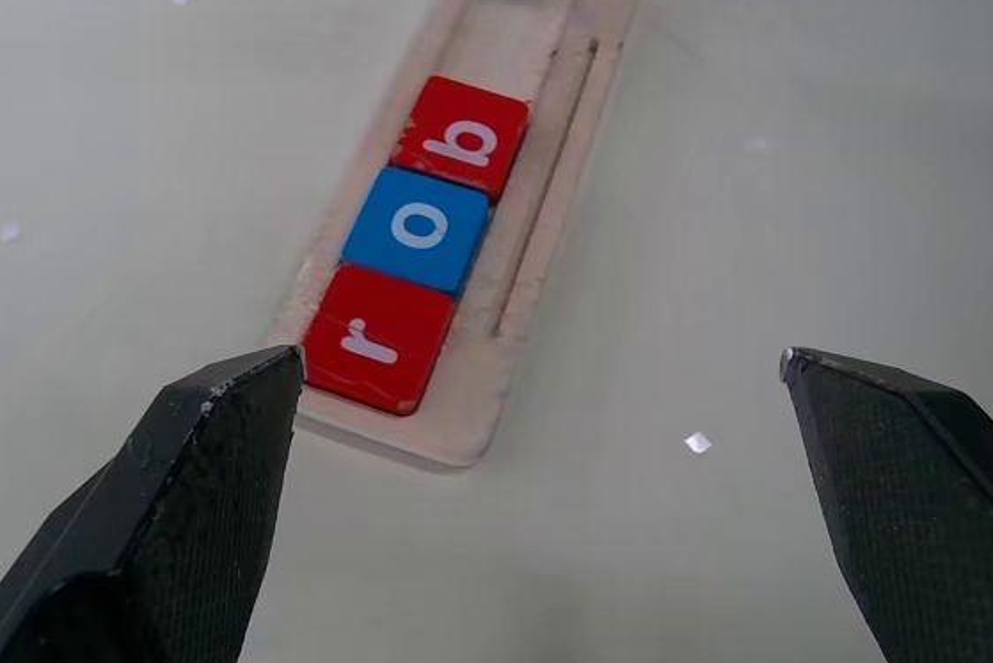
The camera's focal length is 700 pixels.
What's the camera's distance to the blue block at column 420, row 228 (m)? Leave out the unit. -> 0.18
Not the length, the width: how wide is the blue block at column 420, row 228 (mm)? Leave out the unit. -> 31
